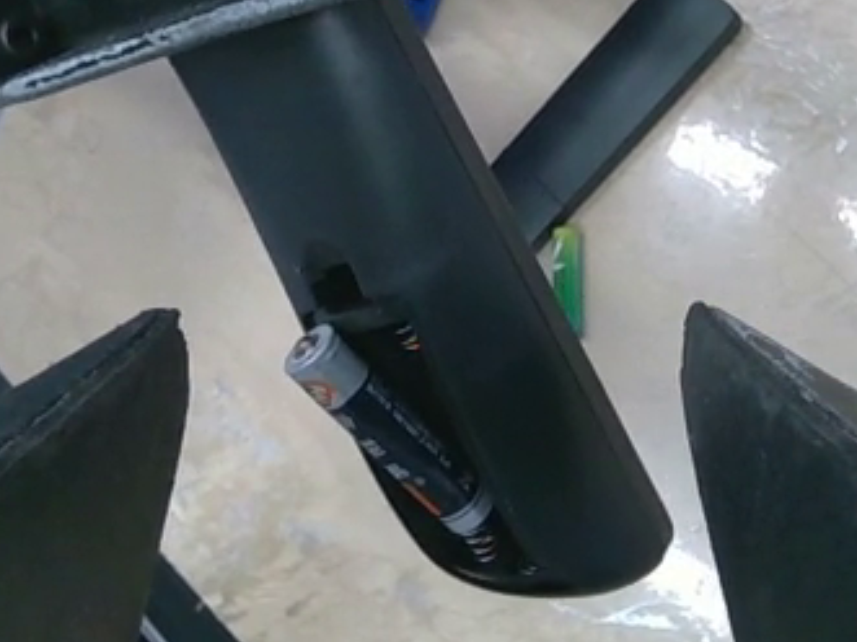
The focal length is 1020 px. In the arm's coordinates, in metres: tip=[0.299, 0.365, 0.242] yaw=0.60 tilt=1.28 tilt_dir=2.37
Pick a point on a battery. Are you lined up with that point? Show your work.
Battery: pixel (324, 361)
Going straight down, the gripper lands at: (430, 329)
Error right in the image ≈ -0.014 m
Error up in the image ≈ -0.003 m
Image right, in the arm's axes = (cos(yaw), sin(yaw)) = (cos(0.60), sin(0.60)) = (0.825, 0.565)
Image up, in the arm's axes = (-sin(yaw), cos(yaw)) = (-0.565, 0.825)
Move = error right × image right + error up × image up = -0.014 × (0.825, 0.565) + (-0.003) × (-0.565, 0.825) = (-0.010, -0.010) m
New position = tip + move = (0.299, 0.365) + (-0.010, -0.010) = (0.289, 0.355) m
Distance to move = √((-0.010)² + (-0.010)²) = 0.014 m
Lined up (within 0.02 m)? 0.014 < 0.02, so yes
